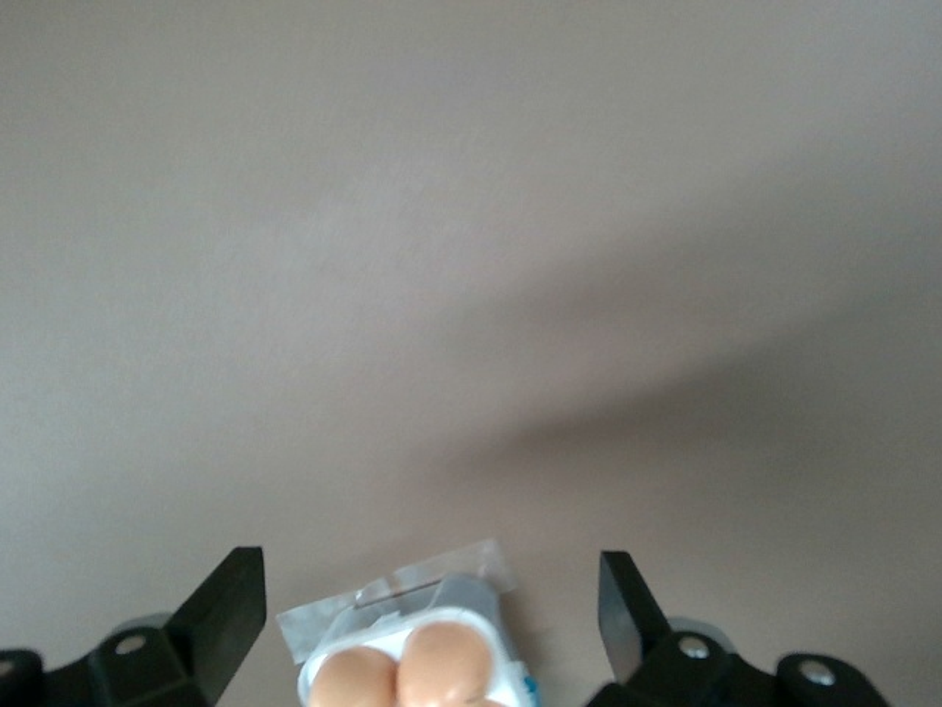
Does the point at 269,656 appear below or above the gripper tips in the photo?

Below.

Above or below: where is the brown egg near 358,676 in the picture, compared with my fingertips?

Below.

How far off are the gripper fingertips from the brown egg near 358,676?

Approx. 14.1 cm.

